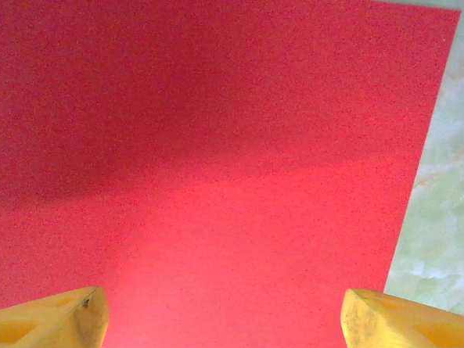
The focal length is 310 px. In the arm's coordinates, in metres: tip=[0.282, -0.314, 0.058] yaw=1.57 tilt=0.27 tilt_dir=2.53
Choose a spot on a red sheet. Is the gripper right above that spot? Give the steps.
Red sheet: pixel (205, 172)
Where the gripper would land: (209, 226)
Error right in the image: about -0.002 m
Error up in the image: about 0.025 m
Image right, in the arm's axes = (cos(yaw), sin(yaw)) = (cos(1.57), sin(1.57)) = (0.001, 1.000)
Image up, in the arm's axes = (-sin(yaw), cos(yaw)) = (-1.000, 0.001)
Move = error right * image right + error up * image up = -0.002 * (0.001, 1.000) + 0.025 * (-1.000, 0.001) = (-0.025, -0.002) m
Target = tip + move = (0.282, -0.314) + (-0.025, -0.002) = (0.257, -0.316) m
Distance to move = sqrt((-0.025)^2 + (-0.002)^2) = 0.025 m
Lined up (within 0.02 m)? 0.025 >= 0.02, so no
